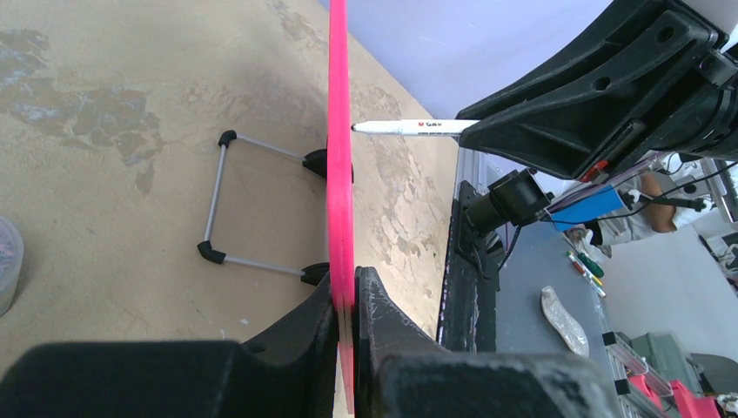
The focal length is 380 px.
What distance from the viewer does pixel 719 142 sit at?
0.765 ft

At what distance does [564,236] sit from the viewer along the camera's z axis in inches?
40.42

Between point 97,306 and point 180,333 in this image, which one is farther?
point 180,333

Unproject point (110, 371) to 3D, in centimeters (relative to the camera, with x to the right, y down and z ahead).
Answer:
(-2.3, 1.4, 3.2)

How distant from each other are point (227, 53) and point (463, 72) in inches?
20.18

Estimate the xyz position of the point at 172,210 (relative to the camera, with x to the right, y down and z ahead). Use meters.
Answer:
(-0.178, -0.002, 0.328)

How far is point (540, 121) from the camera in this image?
0.226m

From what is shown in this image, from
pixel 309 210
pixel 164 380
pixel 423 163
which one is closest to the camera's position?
pixel 164 380

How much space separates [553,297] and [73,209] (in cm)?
76.8

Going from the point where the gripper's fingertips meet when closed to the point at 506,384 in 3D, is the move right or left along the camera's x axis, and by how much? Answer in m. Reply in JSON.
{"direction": "right", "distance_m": 0.019}

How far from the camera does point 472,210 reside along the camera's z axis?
666 mm

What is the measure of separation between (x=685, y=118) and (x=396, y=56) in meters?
0.675

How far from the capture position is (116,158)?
12.43 inches

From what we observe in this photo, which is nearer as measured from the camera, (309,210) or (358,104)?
(309,210)

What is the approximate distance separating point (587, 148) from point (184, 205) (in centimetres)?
32.4

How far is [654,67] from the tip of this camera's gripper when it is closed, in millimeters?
188

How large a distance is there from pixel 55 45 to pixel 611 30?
43.4 centimetres

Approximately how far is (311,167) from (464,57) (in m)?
0.491

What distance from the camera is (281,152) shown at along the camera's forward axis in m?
0.454

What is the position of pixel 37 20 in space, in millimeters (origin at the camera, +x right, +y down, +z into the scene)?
(-297, -169, 327)

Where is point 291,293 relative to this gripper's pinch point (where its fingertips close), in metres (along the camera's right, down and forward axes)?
(-0.075, 0.055, 0.222)

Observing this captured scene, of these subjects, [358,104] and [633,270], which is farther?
[633,270]

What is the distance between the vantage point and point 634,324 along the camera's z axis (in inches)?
59.73

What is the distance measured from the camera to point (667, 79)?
0.628 ft

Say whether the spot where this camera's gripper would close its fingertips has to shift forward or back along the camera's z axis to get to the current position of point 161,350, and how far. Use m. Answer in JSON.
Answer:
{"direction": "back", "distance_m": 0.115}

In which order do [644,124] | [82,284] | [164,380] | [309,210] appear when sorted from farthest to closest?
[309,210] → [82,284] → [644,124] → [164,380]

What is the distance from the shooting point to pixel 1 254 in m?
0.199
